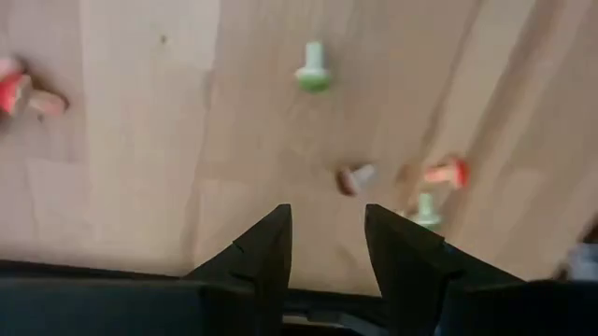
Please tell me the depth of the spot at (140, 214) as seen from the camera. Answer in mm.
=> Roughly 282 millimeters from the viewpoint.
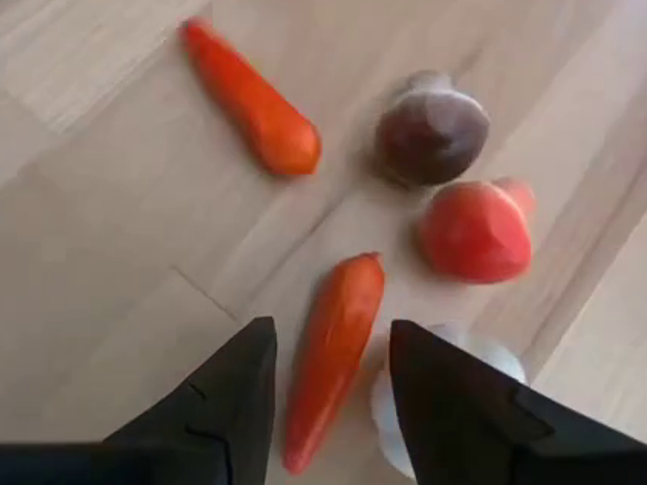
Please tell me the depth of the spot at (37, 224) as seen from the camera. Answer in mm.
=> Roughly 121 millimeters from the viewpoint.
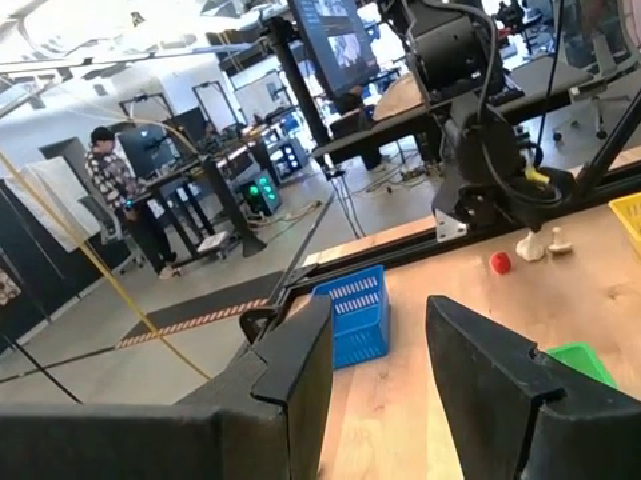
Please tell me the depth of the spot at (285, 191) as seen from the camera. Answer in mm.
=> Roughly 5555 millimeters from the viewpoint.
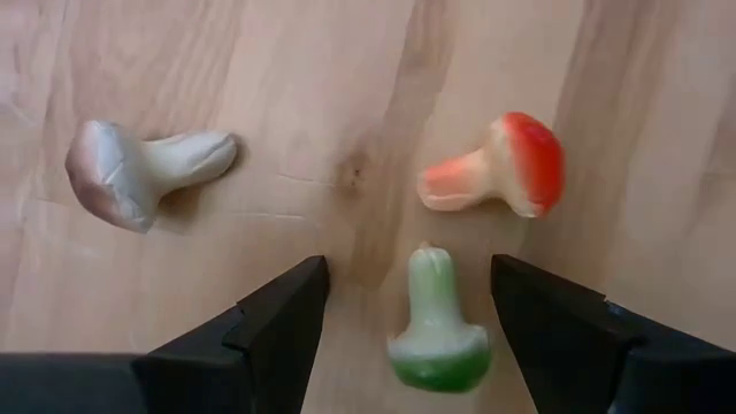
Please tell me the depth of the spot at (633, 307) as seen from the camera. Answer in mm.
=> Roughly 111 millimeters from the viewpoint.
